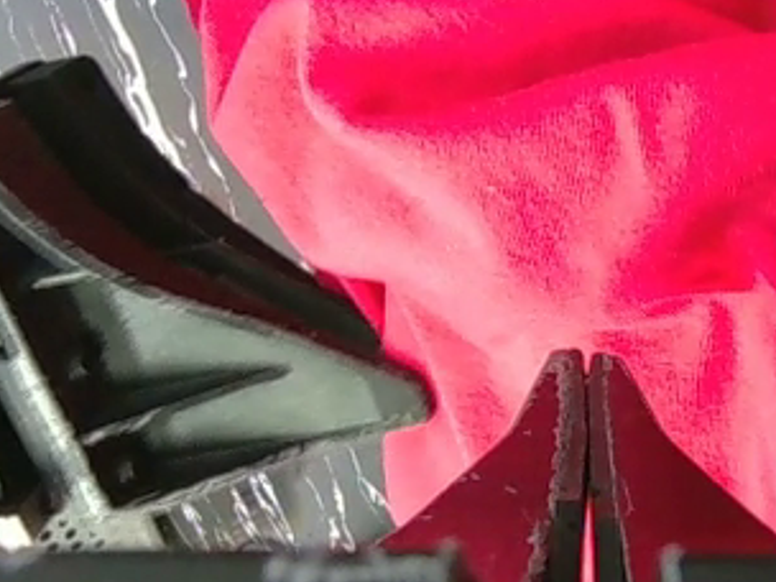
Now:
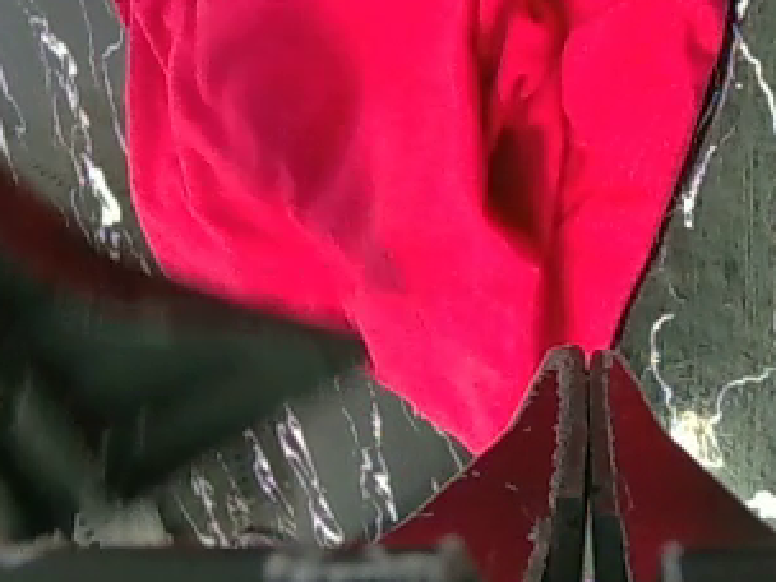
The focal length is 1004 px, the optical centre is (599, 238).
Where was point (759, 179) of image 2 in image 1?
hidden
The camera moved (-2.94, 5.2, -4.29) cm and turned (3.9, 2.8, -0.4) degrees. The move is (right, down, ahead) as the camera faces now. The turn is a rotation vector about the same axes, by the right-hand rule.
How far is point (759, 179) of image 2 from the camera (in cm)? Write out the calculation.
Match in image 1: hidden, so can't triangulate
Depth: about 25.0 cm
